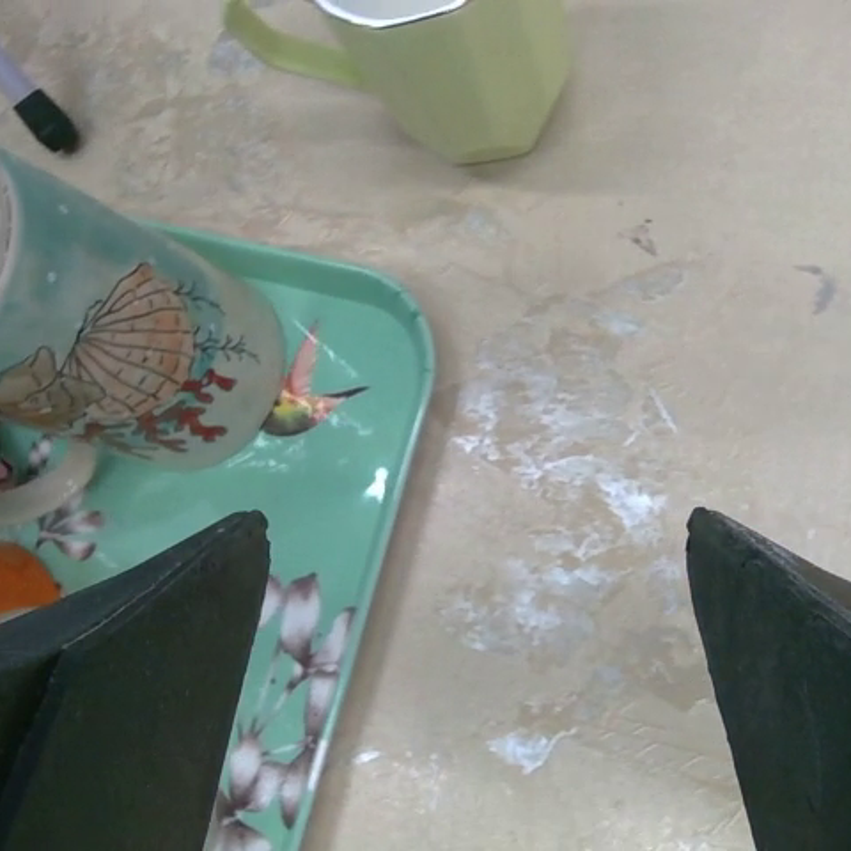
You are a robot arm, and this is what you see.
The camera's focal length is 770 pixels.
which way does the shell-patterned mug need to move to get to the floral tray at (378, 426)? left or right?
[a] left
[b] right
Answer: b
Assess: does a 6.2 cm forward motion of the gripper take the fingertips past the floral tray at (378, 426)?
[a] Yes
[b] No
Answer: b
